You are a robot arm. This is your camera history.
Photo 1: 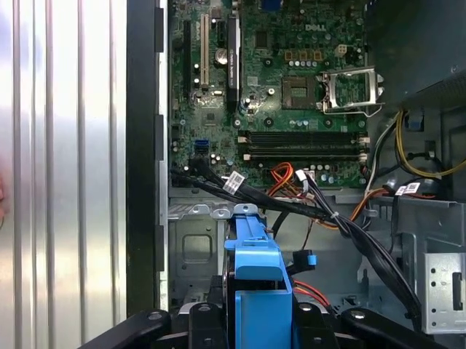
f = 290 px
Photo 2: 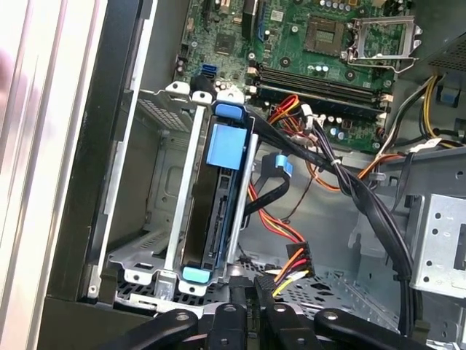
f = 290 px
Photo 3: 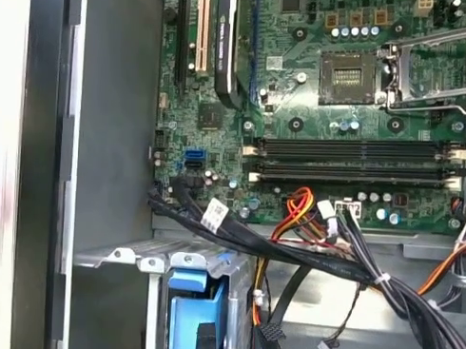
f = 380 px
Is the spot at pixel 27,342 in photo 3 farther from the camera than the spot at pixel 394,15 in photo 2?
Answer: No.
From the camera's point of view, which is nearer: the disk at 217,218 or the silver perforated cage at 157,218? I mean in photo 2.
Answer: The disk.
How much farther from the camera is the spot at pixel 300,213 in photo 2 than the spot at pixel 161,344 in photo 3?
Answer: 0.161m.
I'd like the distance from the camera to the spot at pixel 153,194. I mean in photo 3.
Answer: 0.300m.
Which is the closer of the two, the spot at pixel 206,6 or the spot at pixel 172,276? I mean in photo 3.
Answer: The spot at pixel 172,276.
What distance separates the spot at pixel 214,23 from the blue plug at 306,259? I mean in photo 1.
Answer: 0.297m.
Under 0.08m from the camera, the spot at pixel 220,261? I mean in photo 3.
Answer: No.
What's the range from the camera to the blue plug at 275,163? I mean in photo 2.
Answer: 0.164m.
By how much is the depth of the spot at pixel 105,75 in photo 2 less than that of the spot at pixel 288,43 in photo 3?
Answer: 0.151m.
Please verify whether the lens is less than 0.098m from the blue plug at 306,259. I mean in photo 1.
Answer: No.
